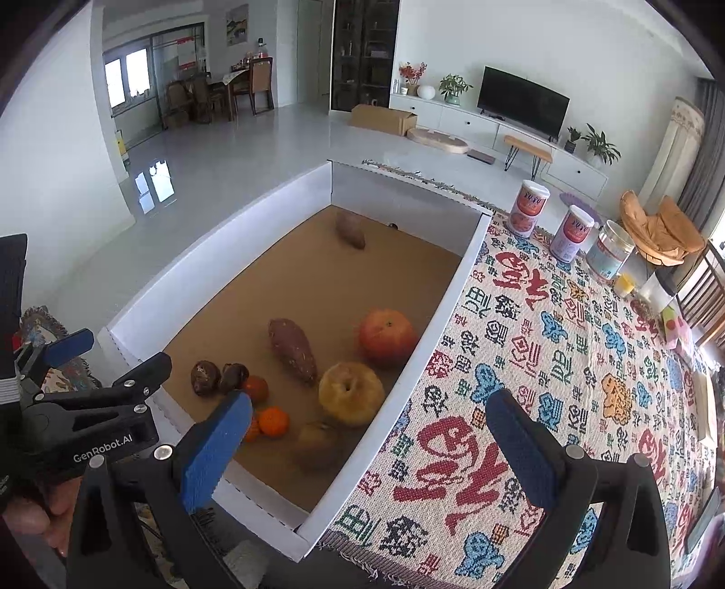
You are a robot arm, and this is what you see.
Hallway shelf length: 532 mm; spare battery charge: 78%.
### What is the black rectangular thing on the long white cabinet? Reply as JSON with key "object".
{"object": "television"}

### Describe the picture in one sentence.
Black robot grippers with blue pads reach toward a shallow white-sided box of fruit and vegetables on a table with a patterned cloth, in a bright living room.

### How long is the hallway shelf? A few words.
532 mm

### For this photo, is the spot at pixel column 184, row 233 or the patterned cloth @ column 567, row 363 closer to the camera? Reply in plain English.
The patterned cloth @ column 567, row 363 is closest.

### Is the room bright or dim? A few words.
Bright, with daylight

